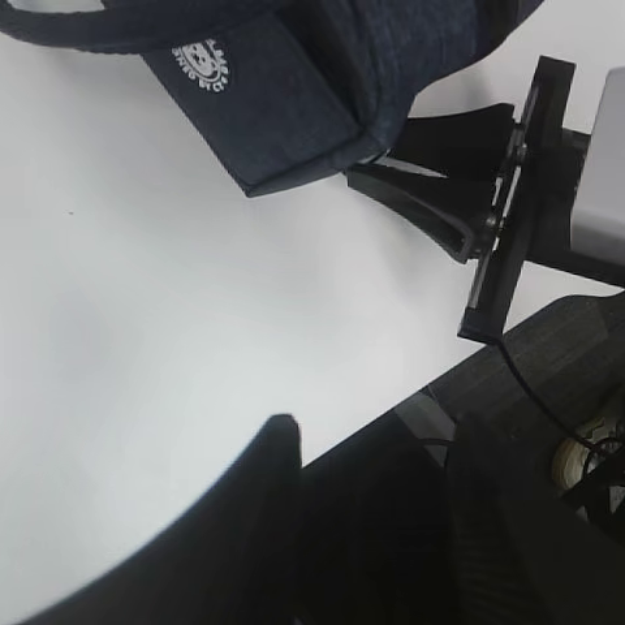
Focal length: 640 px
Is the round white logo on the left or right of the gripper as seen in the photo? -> Left
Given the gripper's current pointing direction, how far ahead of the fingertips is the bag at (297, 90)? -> 158 mm
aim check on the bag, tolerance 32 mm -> No
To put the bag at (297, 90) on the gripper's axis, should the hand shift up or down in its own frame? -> Up
